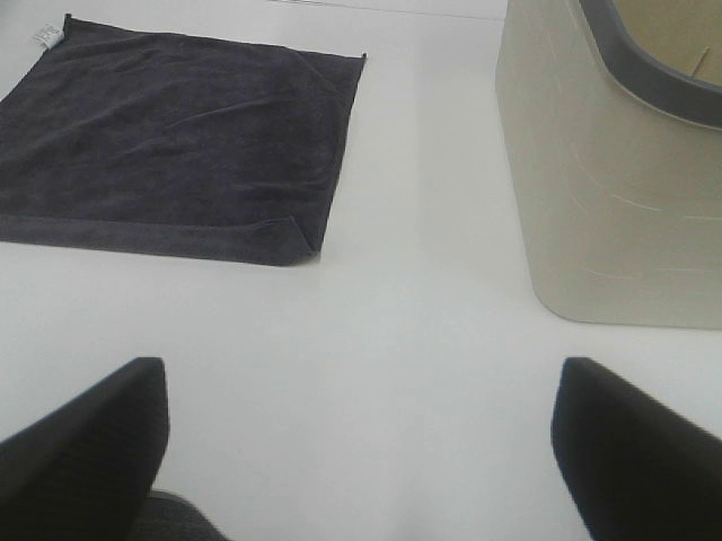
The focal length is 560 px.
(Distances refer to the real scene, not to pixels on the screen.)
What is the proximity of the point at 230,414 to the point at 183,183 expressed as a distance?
0.706 feet

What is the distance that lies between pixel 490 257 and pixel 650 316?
118mm

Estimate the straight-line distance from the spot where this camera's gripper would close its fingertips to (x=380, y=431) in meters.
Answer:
0.253

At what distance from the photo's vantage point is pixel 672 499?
0.268ft

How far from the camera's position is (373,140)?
1.726 ft

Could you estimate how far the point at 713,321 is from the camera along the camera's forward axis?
0.399 metres

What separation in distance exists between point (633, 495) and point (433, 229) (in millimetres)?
374

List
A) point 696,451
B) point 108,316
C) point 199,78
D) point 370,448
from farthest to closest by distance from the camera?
point 199,78 > point 108,316 > point 370,448 > point 696,451

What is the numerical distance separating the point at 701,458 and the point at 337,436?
29.7 cm

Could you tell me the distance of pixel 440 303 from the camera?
1.374 feet

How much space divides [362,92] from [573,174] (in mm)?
285

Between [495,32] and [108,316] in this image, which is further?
[495,32]

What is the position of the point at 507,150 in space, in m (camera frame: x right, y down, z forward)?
(0.134, -0.092, 0.520)

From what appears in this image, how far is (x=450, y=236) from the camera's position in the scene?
45.9 centimetres

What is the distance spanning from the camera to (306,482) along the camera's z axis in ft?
1.112

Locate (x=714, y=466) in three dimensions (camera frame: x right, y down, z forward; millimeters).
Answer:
(48, 29, 78)

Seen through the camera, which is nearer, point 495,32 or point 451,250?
point 451,250

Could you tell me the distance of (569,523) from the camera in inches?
12.94

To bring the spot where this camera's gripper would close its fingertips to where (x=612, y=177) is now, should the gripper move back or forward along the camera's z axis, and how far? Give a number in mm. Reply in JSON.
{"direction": "forward", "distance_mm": 182}

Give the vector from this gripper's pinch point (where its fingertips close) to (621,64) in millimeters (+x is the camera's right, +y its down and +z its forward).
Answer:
(121, -118, 146)

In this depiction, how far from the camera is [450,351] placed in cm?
39.5

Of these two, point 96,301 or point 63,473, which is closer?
point 63,473

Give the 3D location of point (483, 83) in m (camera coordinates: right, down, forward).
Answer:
(0.126, -0.172, 0.582)

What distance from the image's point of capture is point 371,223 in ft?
1.525

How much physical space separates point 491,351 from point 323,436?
0.130 metres

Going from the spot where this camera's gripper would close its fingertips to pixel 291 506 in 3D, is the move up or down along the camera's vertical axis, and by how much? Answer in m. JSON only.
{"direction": "down", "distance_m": 0.118}

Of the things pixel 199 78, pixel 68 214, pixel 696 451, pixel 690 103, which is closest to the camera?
pixel 696 451
